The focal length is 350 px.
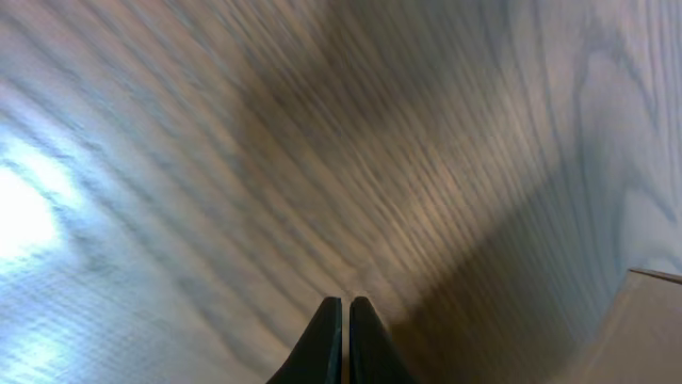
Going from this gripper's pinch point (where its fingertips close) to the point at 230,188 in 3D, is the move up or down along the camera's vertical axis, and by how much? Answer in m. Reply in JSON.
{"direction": "up", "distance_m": 0.035}

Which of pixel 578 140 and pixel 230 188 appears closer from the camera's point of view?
pixel 230 188

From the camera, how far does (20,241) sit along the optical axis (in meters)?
0.116

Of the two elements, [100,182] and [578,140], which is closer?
[100,182]

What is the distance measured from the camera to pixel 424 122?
0.544 ft

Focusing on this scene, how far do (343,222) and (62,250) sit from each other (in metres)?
0.109

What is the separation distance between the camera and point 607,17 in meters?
0.192

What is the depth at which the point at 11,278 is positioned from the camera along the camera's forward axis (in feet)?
0.388

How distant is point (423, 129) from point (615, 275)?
0.799 feet

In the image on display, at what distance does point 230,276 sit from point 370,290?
0.241 ft

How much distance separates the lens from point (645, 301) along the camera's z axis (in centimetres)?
12.6

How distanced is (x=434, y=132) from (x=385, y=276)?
7.9 cm

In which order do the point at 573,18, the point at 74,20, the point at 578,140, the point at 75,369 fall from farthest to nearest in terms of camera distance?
the point at 578,140 → the point at 573,18 → the point at 75,369 → the point at 74,20

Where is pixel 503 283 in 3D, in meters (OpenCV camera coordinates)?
(0.105, 0.060, 0.227)

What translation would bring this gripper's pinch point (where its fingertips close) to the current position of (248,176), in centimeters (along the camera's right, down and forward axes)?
(-3.8, -4.0, 4.5)

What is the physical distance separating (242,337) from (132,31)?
132 mm

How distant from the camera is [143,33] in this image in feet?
0.368

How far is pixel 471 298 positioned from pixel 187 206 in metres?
0.177

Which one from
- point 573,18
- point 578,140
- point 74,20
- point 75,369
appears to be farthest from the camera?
point 578,140

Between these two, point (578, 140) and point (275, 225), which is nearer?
point (275, 225)

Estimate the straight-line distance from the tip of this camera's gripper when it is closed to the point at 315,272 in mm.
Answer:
73

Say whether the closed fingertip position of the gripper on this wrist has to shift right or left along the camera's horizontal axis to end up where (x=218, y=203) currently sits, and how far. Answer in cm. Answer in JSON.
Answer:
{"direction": "left", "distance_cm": 4.9}

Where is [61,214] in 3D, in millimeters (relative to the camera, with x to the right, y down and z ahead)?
(-98, 8, 118)

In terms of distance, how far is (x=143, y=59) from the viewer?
0.376 ft

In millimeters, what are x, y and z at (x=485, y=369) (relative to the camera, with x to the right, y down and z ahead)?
(103, 129, 251)

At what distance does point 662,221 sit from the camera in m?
0.287

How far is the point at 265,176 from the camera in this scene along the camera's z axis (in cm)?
14.3
